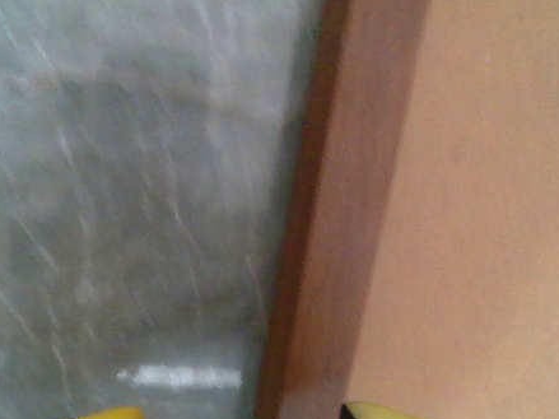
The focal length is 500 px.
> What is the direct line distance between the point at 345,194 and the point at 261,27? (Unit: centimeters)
about 3.7 centimetres
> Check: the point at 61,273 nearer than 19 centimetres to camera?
yep
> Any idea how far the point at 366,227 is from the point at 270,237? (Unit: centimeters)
about 2.1 centimetres
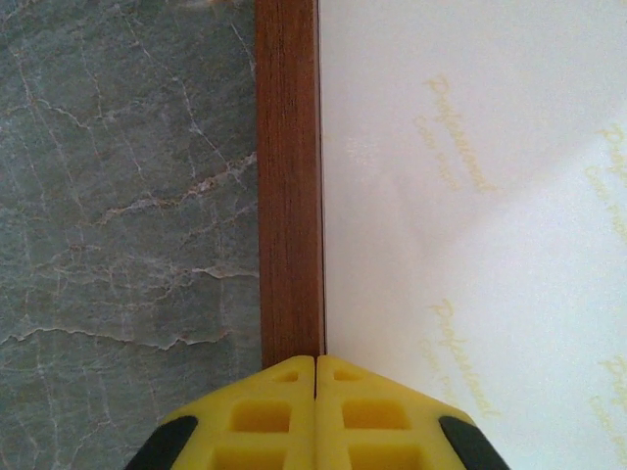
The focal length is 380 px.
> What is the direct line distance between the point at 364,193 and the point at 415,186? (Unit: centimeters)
about 1.4 centimetres
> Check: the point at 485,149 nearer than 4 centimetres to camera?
nope
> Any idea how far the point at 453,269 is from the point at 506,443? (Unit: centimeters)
about 4.8 centimetres
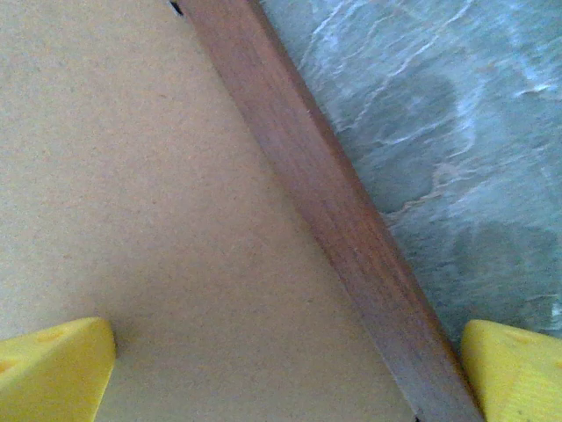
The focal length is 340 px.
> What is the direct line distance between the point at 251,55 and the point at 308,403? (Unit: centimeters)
about 11.0 centimetres
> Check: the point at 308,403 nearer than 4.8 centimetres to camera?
nope
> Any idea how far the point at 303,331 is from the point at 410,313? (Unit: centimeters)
about 3.6 centimetres
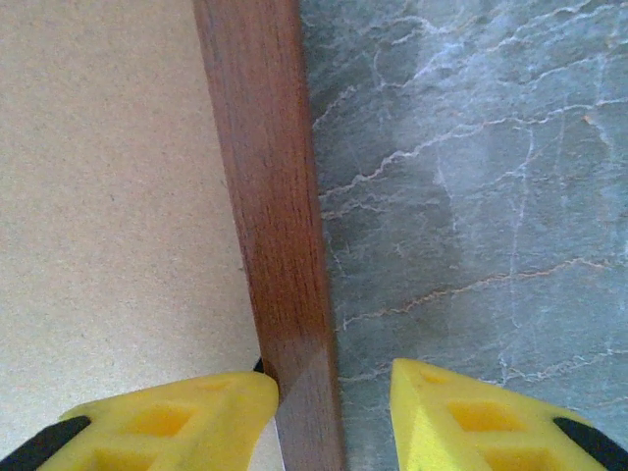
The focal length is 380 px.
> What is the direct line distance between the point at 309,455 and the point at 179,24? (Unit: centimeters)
about 10.7 centimetres
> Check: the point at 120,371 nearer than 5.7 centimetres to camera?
nope
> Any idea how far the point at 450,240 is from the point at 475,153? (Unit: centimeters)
about 2.0 centimetres
